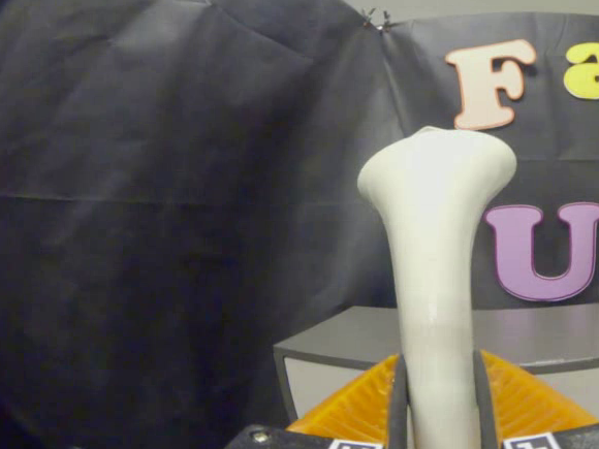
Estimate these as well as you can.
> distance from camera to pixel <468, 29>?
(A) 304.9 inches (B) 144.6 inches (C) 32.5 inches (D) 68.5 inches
(C)
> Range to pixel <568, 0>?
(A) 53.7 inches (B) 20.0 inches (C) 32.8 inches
(A)
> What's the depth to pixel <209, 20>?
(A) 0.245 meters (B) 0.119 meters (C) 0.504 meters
(C)
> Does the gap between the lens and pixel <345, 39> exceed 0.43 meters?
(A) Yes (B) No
(A)
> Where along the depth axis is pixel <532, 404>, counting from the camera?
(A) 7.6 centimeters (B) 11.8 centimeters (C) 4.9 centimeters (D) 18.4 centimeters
(A)
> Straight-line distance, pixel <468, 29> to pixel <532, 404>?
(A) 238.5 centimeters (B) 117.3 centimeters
(B)
